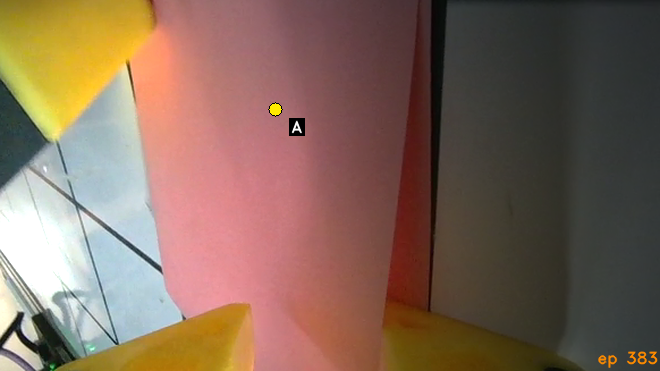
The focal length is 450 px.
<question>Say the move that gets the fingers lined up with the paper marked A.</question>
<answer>Left 0.007 metres, up 0.040 metres</answer>
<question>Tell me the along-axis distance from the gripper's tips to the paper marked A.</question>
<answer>0.020 metres</answer>
